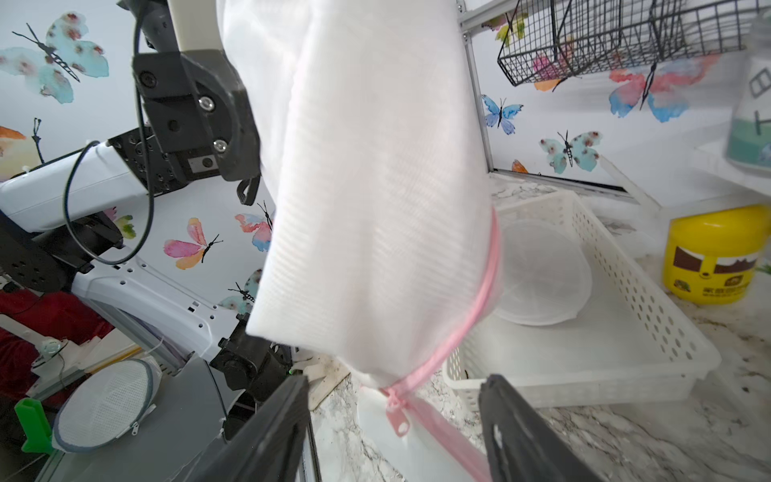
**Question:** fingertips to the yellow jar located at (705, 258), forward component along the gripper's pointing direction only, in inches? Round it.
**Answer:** Close to 8 in.

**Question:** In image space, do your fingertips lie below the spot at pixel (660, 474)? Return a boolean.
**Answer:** False.

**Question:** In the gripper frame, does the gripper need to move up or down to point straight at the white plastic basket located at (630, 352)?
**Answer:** Shift down.

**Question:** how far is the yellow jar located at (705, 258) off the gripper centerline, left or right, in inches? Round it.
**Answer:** 14 in to the right, approximately.

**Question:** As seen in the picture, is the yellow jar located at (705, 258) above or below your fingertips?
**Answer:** In the picture, the yellow jar located at (705, 258) is above the fingertips.

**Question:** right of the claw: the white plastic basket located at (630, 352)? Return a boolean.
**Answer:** True

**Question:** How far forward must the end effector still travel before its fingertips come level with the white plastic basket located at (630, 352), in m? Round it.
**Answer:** Around 0.18 m to go.

